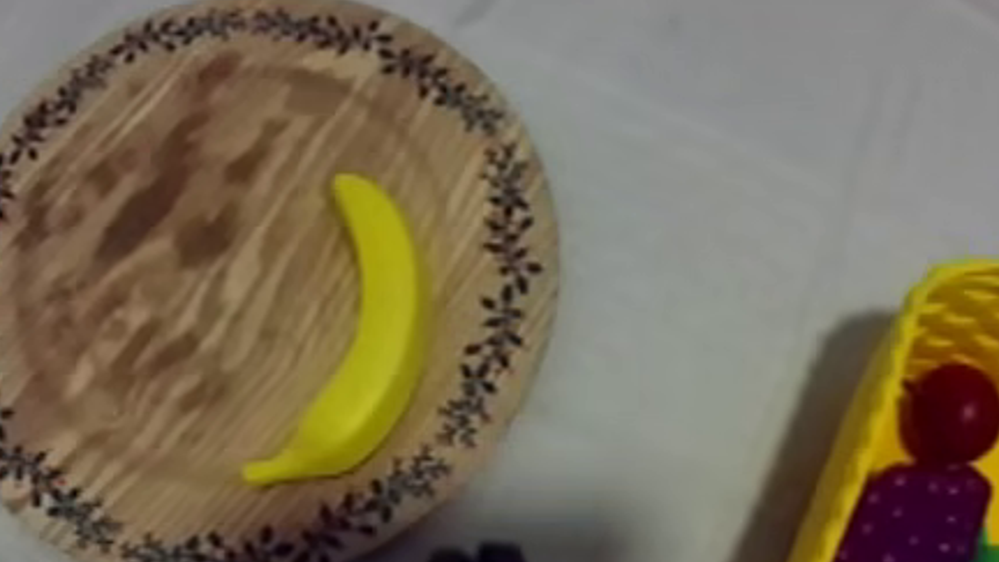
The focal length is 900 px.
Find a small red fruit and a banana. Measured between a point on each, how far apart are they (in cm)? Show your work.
Small red fruit: at (956, 415), depth ≈ 36.8 cm
Banana: at (357, 408), depth ≈ 34.9 cm
Difference across the image ≈ 26.0 cm
Depth difference = 36.8 − 34.9 = 1.9 cm
Straight-line distance = √(difference across the image² + depth difference²) = √(26.0² + 1.9²) = 26.1 cm
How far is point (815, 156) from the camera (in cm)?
44.3
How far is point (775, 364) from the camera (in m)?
0.407
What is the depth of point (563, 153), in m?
0.431
